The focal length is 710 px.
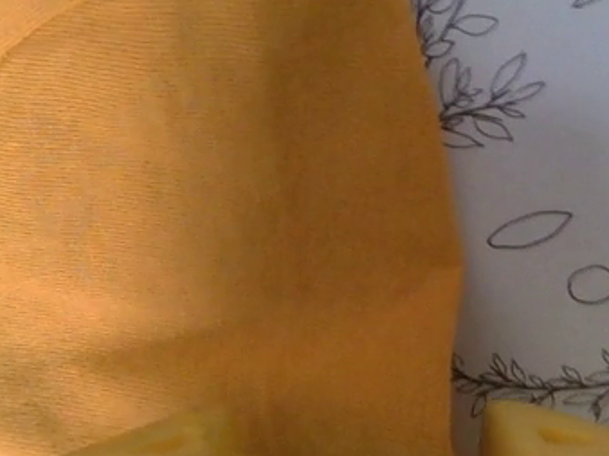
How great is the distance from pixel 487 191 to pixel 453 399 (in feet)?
0.104

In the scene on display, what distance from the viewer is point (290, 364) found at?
0.102 meters

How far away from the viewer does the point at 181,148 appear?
0.099 meters

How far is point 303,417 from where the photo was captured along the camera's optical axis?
10.2 cm

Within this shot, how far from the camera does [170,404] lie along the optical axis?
10.9 cm

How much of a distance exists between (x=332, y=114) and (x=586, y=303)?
0.043 meters

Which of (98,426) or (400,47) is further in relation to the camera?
(98,426)

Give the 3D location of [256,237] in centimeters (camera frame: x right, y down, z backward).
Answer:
(-0.7, 0.1, -10.0)

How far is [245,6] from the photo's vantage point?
3.57 inches

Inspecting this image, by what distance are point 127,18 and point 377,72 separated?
0.115ft

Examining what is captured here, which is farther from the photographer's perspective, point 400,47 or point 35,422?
point 35,422

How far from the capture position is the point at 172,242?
0.340 ft

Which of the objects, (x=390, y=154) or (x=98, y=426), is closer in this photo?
(x=390, y=154)

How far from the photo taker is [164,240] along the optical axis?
0.341 ft

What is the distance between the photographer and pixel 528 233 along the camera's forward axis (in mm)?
93

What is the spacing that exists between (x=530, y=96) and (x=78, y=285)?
0.235 feet

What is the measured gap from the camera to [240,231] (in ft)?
0.330

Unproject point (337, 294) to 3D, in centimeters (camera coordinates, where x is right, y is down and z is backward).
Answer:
(0.5, 0.9, -9.9)

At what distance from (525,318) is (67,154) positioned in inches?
2.73

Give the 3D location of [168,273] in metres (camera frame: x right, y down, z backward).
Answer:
(-0.020, 0.006, -0.105)
